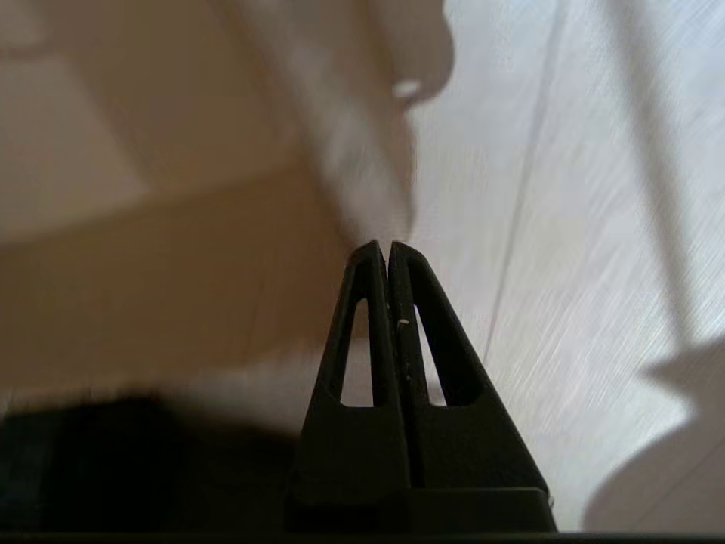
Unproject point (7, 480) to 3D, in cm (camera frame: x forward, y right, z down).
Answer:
(33.2, -25.2, 14.8)

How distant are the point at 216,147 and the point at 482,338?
8.44 inches

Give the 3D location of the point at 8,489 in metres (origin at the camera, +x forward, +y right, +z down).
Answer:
(0.329, -0.249, 0.153)

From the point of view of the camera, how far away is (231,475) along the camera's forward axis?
43.3 cm

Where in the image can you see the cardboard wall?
(124, 287)

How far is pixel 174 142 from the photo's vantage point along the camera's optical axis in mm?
255

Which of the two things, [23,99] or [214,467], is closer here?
[23,99]

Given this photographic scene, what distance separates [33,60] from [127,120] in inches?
1.96

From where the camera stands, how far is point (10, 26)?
0.756 feet

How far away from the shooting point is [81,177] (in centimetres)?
27.2

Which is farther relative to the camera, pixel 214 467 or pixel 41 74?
pixel 214 467

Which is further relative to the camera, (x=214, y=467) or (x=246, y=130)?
(x=214, y=467)

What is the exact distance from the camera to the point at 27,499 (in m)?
0.325

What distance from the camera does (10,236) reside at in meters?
0.305

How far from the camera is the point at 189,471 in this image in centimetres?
42.4

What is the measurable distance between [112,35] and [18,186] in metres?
0.121

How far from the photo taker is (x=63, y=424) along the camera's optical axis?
36.2 centimetres
